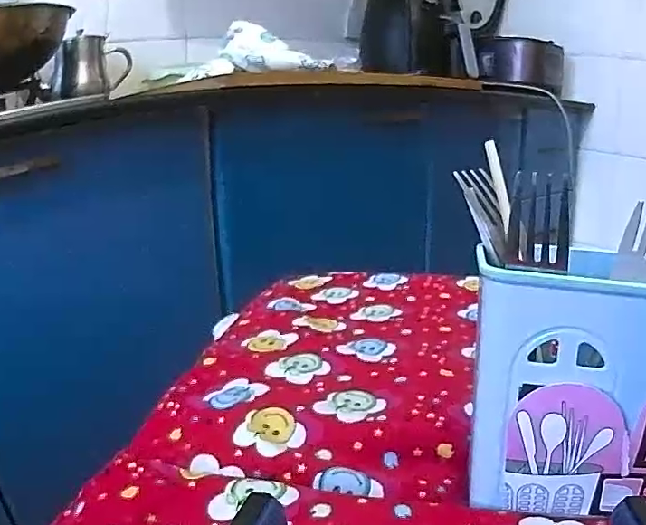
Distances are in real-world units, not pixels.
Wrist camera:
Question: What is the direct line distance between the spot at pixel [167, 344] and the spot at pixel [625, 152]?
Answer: 136.6 centimeters.

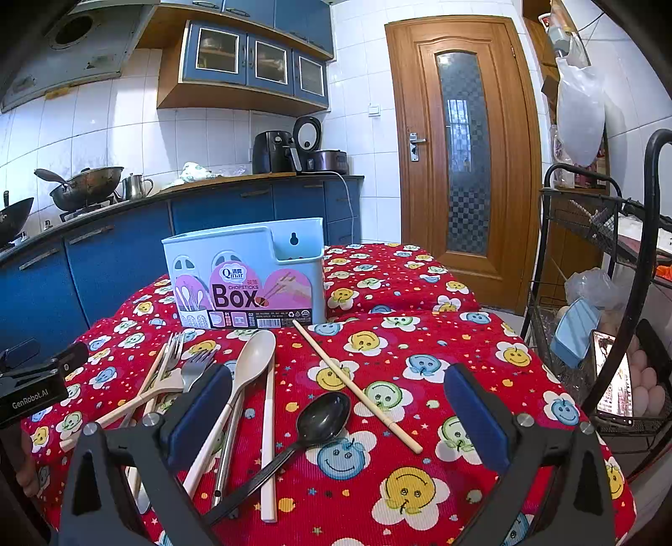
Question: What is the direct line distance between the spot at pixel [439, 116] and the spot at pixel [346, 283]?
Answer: 138.7 centimeters.

